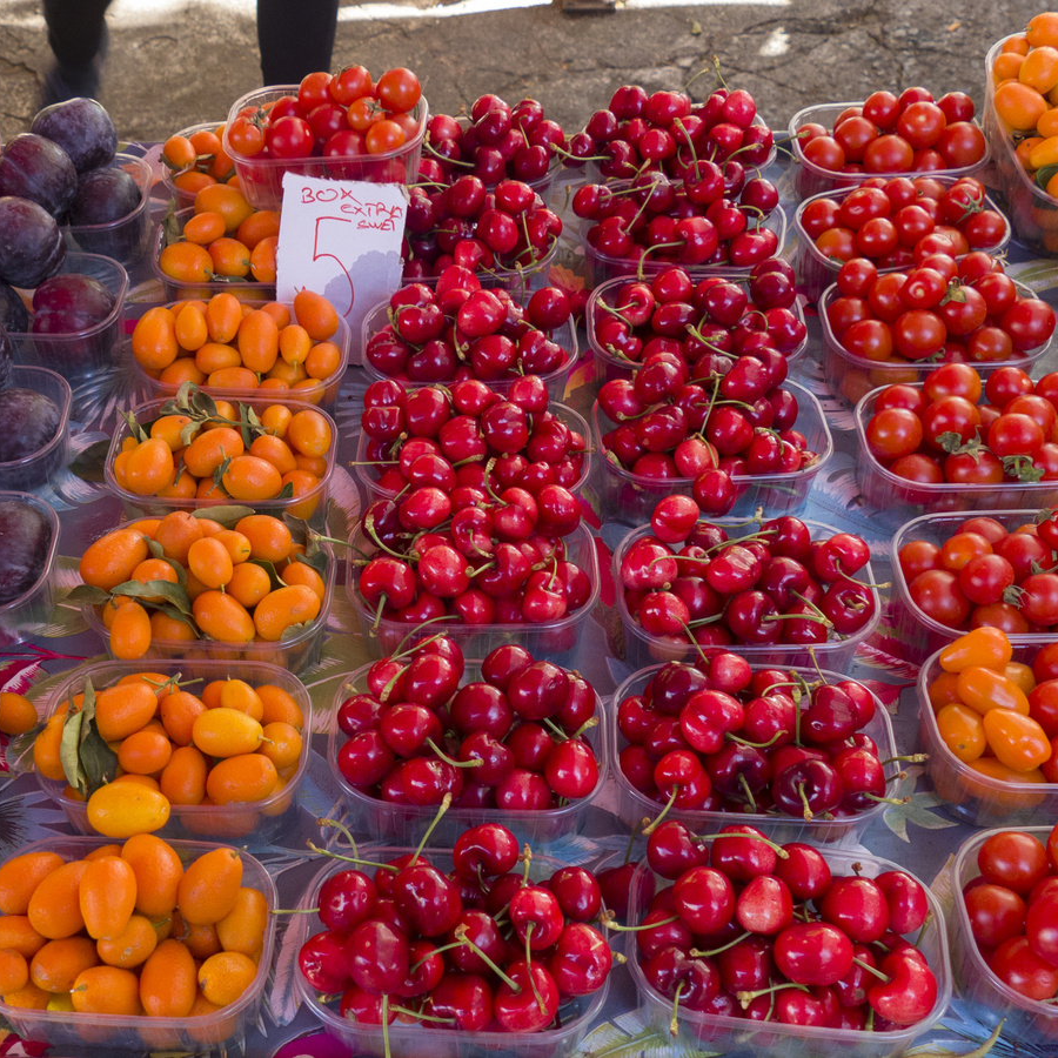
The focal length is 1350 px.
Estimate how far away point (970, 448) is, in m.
0.68
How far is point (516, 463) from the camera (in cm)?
67.0
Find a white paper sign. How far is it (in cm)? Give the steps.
Pixel: (340, 245)
Edges: (330, 181), (349, 356)
Span in the image = √((349 - 330)² + (356 - 181)²) = 176 px
True span ≈ 10.5 cm
Depth = focal length × true span / span in the image = 1350 × 10.5 / 176 = 80.5 cm
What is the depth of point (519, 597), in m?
0.63
